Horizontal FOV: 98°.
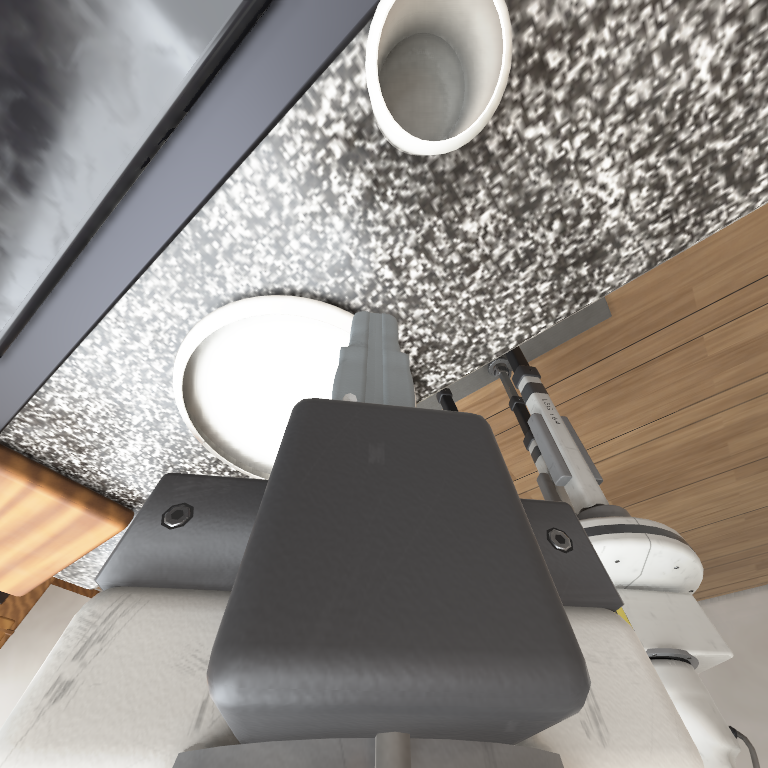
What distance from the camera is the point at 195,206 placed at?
26.2 centimetres

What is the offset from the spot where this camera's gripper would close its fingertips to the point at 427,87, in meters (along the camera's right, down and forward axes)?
(0.035, -0.173, 0.058)

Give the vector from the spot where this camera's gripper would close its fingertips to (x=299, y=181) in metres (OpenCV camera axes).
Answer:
(-0.061, -0.130, 0.090)

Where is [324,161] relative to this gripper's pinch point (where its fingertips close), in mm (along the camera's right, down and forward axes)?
(-40, -140, 83)

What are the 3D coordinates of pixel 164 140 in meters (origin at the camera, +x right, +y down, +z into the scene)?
(-0.156, -0.173, 0.234)

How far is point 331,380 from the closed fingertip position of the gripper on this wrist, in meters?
0.202

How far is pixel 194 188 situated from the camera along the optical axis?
25.5 cm

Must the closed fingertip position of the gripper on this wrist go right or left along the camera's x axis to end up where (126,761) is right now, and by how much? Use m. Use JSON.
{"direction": "left", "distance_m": 0.021}

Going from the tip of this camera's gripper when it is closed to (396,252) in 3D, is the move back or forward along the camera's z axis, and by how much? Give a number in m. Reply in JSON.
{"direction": "forward", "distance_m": 0.121}

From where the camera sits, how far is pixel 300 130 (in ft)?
0.783

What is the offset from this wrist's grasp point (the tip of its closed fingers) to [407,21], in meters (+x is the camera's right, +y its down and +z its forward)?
(0.019, -0.182, 0.025)

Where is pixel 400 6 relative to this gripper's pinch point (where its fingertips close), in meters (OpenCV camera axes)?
(0.013, -0.160, -0.002)

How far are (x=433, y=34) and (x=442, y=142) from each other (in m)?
0.110

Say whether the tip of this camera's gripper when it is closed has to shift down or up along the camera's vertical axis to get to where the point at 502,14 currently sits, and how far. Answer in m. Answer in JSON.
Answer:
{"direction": "up", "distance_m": 0.130}

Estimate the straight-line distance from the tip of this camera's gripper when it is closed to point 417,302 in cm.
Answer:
15.9

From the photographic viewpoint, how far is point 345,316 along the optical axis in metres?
0.302

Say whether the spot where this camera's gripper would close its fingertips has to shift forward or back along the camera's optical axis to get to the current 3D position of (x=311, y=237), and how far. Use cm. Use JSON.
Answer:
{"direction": "forward", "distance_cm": 11.3}

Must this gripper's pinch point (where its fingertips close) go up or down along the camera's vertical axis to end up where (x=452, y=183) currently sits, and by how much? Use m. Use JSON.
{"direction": "up", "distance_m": 0.129}

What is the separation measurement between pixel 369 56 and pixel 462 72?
108mm

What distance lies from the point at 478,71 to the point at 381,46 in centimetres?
5.9
